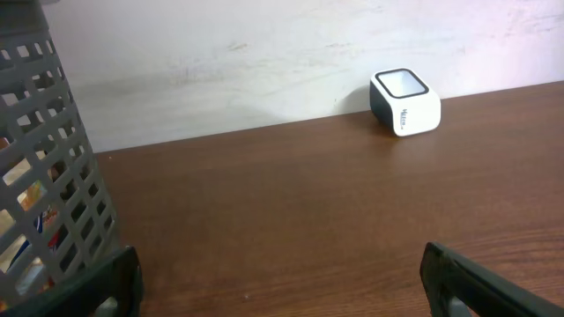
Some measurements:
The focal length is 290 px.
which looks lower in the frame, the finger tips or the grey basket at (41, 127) the finger tips
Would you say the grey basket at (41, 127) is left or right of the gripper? left
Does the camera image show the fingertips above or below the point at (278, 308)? above
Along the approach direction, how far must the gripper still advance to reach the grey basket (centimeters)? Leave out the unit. 14.6
